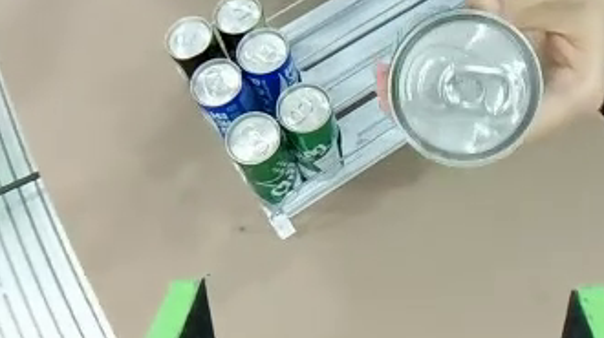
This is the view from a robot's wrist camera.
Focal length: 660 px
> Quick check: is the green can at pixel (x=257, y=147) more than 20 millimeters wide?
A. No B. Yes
B
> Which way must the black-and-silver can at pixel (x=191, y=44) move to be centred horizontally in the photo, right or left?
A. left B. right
B
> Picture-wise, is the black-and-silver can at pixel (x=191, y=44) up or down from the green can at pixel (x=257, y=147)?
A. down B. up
B
